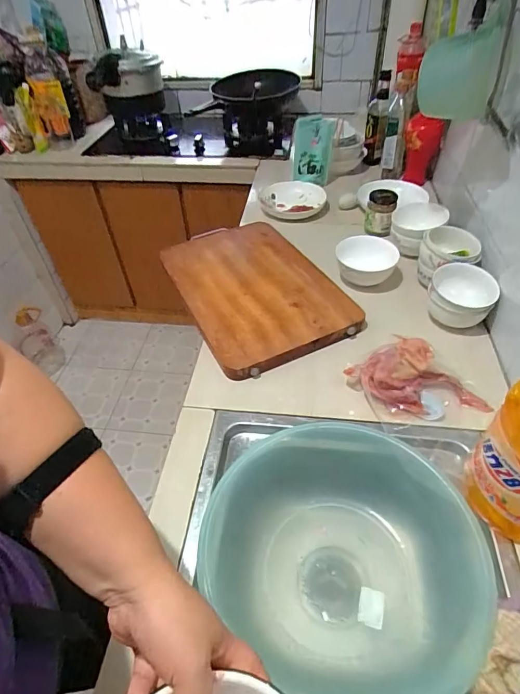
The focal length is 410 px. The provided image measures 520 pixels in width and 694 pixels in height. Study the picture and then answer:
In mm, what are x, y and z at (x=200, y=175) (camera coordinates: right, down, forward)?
(-193, -556, 1320)

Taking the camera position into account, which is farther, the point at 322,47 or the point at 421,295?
the point at 322,47

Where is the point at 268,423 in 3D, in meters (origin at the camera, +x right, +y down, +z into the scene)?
(0.013, 0.118, 0.630)

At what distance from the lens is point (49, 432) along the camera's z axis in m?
0.311

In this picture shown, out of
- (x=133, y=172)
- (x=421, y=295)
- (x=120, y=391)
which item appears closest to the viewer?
(x=421, y=295)

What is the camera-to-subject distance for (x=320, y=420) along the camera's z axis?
2.031 feet

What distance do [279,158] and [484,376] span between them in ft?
3.141

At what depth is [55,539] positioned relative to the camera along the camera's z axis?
0.295m

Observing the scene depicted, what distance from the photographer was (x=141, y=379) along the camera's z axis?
5.359 feet

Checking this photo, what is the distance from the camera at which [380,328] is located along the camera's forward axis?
78.3 cm

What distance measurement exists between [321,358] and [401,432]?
182 mm

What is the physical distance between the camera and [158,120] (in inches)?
54.34

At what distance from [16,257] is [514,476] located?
5.585ft

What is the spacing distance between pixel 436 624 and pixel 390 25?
5.935 feet

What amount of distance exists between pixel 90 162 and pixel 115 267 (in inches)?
17.24

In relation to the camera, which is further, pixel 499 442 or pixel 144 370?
pixel 144 370

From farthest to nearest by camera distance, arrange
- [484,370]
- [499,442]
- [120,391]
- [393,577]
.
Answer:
[120,391]
[484,370]
[393,577]
[499,442]

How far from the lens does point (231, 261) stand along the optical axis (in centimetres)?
89.1

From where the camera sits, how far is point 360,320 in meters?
0.734

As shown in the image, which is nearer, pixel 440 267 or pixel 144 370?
pixel 440 267

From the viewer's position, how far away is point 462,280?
2.417 ft

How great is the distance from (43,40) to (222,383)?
1358 millimetres

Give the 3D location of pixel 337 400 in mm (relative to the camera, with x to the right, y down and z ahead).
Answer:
(124, 85, 649)
